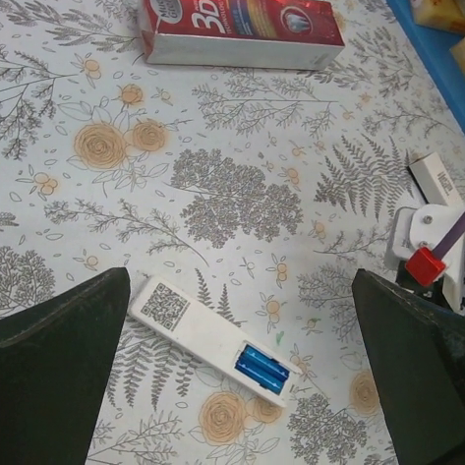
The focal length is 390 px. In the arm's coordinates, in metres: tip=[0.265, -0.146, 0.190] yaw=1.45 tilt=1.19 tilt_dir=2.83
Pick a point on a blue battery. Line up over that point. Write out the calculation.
Blue battery: pixel (249, 369)
Where the gripper would land: (152, 307)
Error right in the image: about 0.079 m
Error up in the image: about -0.045 m
Image right, in the arm's axes = (cos(yaw), sin(yaw)) = (cos(1.45), sin(1.45)) = (0.121, 0.993)
Image up, in the arm's axes = (-sin(yaw), cos(yaw)) = (-0.993, 0.121)
Move = error right * image right + error up * image up = 0.079 * (0.121, 0.993) + (-0.045) * (-0.993, 0.121) = (0.054, 0.073) m
Goal = tip + move = (0.265, -0.146) + (0.054, 0.073) = (0.319, -0.073) m
Length of the move = sqrt(0.054^2 + 0.073^2) = 0.091 m
Lined up before moving (within 0.02 m)? 0.091 >= 0.02, so no
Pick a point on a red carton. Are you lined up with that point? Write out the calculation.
Red carton: pixel (229, 29)
Where the gripper would land: (152, 307)
Error right in the image: about 0.044 m
Error up in the image: about 0.241 m
Image right, in the arm's axes = (cos(yaw), sin(yaw)) = (cos(1.45), sin(1.45)) = (0.121, 0.993)
Image up, in the arm's axes = (-sin(yaw), cos(yaw)) = (-0.993, 0.121)
Move = error right * image right + error up * image up = 0.044 * (0.121, 0.993) + 0.241 * (-0.993, 0.121) = (-0.234, 0.073) m
Goal = tip + move = (0.265, -0.146) + (-0.234, 0.073) = (0.031, -0.073) m
Length of the move = sqrt((-0.234)^2 + 0.073^2) = 0.245 m
Lined up (within 0.02 m)? 0.245 >= 0.02, so no
